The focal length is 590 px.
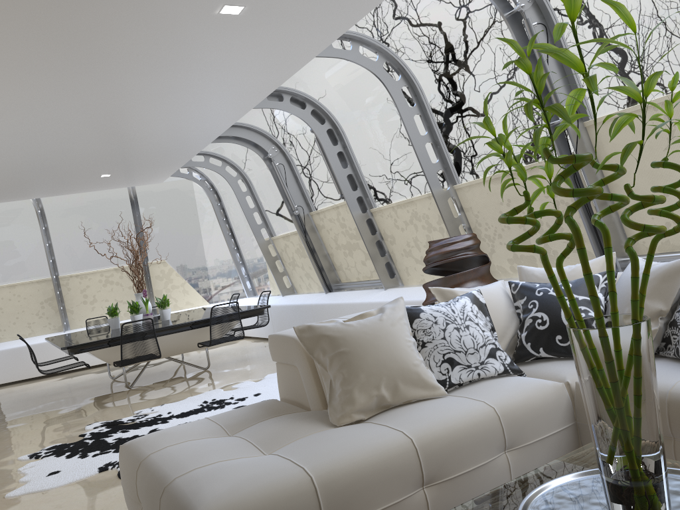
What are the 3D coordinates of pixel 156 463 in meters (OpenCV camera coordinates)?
(-0.80, 0.90, 2.56)

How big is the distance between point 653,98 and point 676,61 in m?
0.29

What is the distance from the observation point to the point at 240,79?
5.15 meters

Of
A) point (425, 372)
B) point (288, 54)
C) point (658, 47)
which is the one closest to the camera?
point (425, 372)

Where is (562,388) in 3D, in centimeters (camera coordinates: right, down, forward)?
(105, 63, 279)

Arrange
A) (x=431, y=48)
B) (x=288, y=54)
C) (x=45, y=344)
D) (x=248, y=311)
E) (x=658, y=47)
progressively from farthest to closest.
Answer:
(x=45, y=344), (x=248, y=311), (x=431, y=48), (x=288, y=54), (x=658, y=47)

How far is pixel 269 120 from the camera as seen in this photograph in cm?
781

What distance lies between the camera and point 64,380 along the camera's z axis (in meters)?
9.54

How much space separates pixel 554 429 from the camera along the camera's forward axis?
8.87 feet

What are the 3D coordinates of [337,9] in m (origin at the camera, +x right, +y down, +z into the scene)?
(-0.02, -1.69, 4.05)

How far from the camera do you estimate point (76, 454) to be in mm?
4732

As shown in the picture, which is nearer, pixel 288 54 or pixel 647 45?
pixel 647 45

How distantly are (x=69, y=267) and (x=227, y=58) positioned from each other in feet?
24.4

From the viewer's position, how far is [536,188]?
5.09 m

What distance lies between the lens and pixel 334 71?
624 cm

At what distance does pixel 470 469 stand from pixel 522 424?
353 millimetres

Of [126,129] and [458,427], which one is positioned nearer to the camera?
[458,427]

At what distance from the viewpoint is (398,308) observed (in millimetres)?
3012

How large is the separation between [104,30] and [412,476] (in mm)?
3259

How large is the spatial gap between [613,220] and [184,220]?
26.9 ft

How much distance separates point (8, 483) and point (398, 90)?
4638mm

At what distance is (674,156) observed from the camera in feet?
13.3

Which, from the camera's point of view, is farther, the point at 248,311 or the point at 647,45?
the point at 248,311
